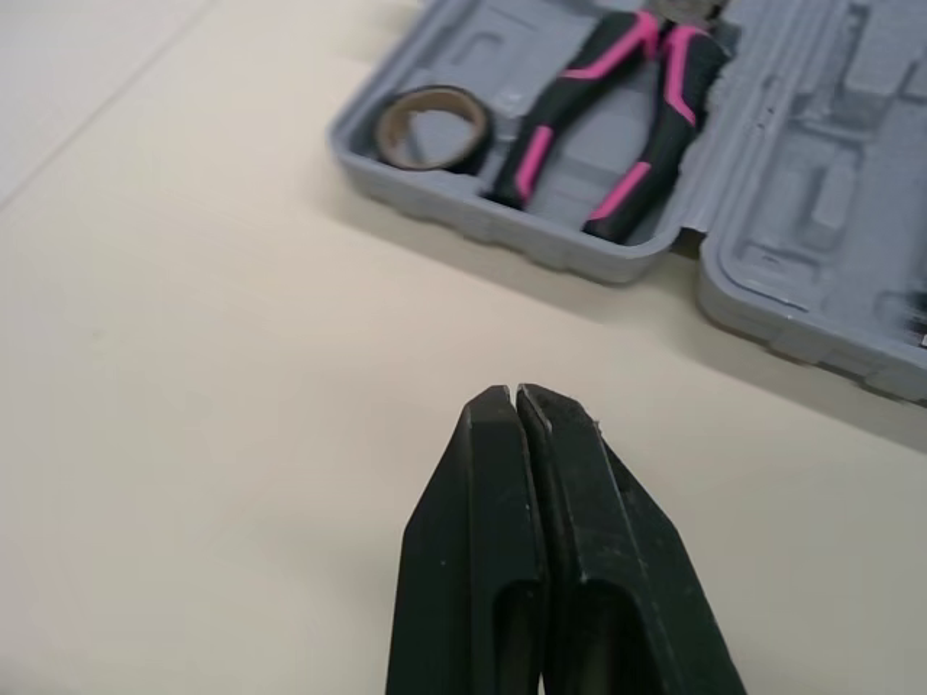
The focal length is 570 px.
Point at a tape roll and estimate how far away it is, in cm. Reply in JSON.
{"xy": [439, 97], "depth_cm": 20.5}
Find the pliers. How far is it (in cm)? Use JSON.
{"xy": [626, 39], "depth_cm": 20.3}
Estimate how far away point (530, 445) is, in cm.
7.7
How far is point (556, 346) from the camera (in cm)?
17.4
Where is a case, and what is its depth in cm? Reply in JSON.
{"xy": [803, 181], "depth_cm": 18.4}
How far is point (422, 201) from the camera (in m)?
0.188
